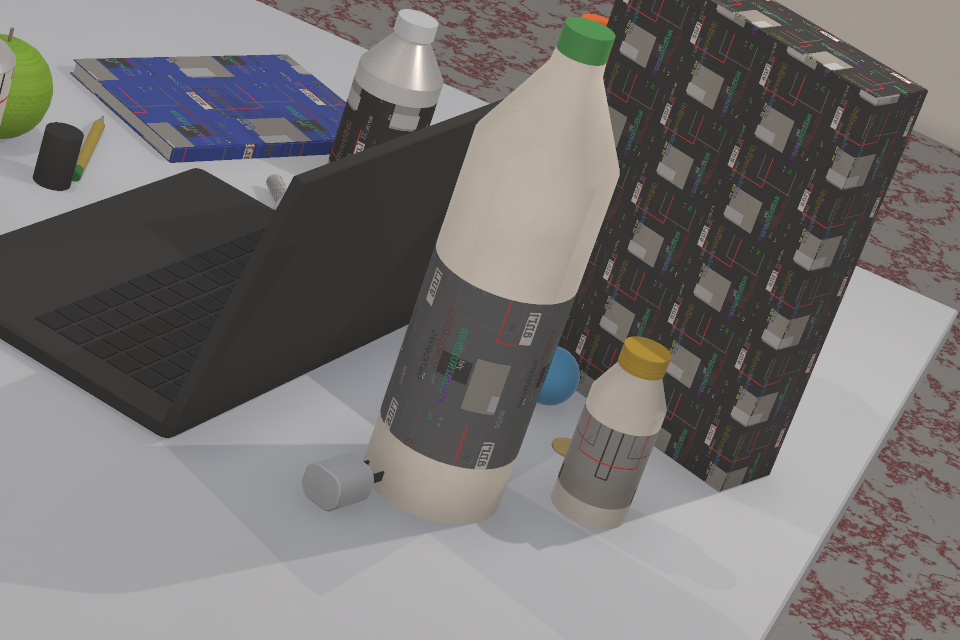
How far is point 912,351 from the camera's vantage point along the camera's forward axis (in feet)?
6.90

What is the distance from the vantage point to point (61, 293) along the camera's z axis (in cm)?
174.7

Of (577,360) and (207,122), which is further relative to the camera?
(207,122)

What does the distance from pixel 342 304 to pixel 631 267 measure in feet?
0.67

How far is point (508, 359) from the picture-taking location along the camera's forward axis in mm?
1619

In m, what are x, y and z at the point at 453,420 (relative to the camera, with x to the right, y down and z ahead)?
(-0.016, 0.059, 1.635)

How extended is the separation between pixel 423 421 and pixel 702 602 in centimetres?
20.5

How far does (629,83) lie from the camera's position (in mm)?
1805

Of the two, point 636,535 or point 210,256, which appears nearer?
point 636,535

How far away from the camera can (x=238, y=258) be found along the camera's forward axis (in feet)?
6.12

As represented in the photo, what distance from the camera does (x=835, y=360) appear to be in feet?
6.71

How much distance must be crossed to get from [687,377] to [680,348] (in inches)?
0.77

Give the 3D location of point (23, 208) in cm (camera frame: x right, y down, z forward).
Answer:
(-30.6, -7.5, 186.1)

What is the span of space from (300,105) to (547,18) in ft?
10.03

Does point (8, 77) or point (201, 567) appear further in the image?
point (8, 77)

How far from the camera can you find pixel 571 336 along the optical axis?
6.132 ft

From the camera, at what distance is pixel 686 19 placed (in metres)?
1.77
